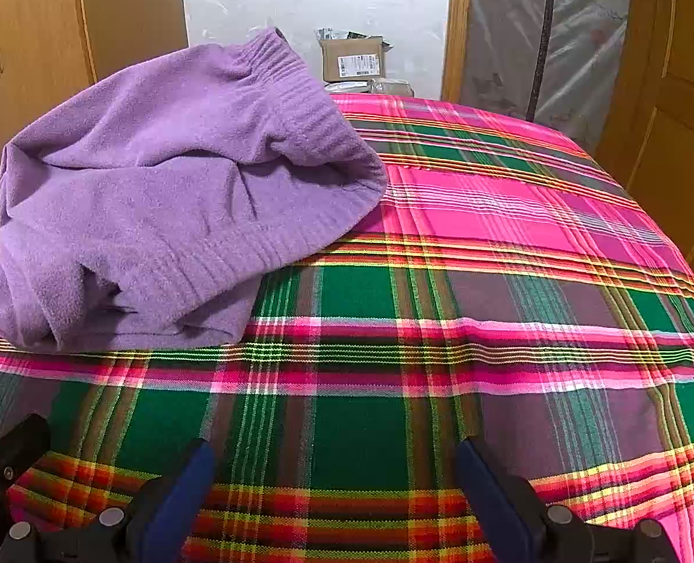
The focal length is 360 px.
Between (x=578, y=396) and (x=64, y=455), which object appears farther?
(x=578, y=396)

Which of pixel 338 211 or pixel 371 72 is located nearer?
pixel 338 211

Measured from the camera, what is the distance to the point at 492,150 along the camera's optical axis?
0.350 m

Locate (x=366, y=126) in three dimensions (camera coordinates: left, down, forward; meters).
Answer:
(-0.022, -0.176, 0.374)

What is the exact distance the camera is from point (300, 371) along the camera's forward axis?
0.138m

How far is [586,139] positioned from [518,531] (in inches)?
74.71

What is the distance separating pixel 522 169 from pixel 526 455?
297mm

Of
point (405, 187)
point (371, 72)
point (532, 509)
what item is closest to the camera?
point (532, 509)

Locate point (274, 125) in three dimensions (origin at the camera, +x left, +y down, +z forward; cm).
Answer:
(3.5, -7.9, 16.4)

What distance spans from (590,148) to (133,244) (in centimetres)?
192.4

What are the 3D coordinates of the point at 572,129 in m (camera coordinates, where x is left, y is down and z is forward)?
(-1.067, -0.783, 1.354)

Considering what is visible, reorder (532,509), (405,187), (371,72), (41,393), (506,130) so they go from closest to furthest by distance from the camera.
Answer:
1. (532,509)
2. (41,393)
3. (405,187)
4. (506,130)
5. (371,72)

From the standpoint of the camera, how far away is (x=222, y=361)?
0.140 metres

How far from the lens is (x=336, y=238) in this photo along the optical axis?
0.188 metres

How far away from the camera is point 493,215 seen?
238 millimetres

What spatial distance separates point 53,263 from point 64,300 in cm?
1.8

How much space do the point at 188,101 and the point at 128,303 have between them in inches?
5.40

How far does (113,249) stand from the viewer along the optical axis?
0.121 m

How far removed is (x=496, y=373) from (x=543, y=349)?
32 mm

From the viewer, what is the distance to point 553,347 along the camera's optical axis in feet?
0.492

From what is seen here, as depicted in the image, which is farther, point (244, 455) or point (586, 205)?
point (586, 205)

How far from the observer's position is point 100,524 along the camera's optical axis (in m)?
0.052

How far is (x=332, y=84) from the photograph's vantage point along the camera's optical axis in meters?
1.073
